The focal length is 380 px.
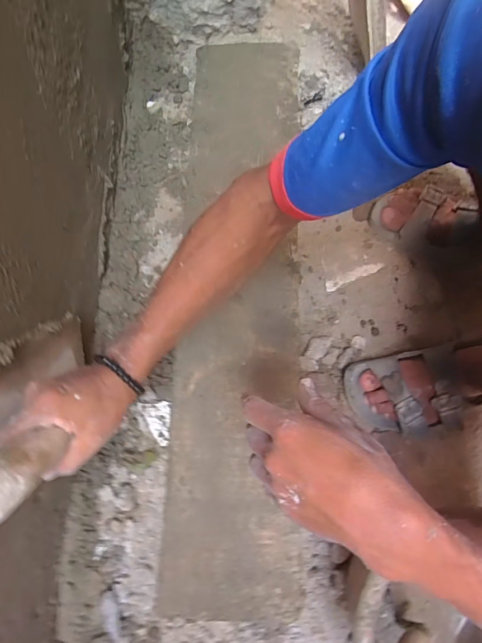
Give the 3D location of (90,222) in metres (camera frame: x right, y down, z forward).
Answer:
(-0.213, -0.140, 0.531)

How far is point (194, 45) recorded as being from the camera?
26.78 inches

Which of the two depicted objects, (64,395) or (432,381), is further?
(432,381)

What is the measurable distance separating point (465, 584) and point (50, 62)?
57.9 cm

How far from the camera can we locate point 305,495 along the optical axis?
9.87 inches

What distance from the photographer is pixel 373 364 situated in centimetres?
52.8

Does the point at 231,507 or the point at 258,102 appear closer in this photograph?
the point at 231,507

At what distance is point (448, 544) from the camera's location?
0.729ft

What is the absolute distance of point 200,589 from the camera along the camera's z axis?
18.01 inches

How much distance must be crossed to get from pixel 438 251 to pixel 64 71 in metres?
0.558

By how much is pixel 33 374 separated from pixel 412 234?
0.548 meters

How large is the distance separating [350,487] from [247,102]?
0.627m

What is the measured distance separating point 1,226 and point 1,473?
20.8 cm

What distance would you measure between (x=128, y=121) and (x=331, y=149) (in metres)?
0.491

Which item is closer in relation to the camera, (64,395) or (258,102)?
(64,395)

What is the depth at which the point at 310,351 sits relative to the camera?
54.2 cm

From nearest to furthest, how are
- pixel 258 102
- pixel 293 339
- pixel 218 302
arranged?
pixel 218 302 → pixel 293 339 → pixel 258 102

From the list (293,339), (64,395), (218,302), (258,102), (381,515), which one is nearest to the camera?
(381,515)

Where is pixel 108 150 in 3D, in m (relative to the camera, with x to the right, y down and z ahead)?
(-0.206, -0.267, 0.585)

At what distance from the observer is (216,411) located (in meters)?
0.514

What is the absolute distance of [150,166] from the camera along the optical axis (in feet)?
2.112

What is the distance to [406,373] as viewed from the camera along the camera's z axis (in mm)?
515

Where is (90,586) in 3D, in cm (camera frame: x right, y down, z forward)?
(-19.6, 34.6, 49.2)
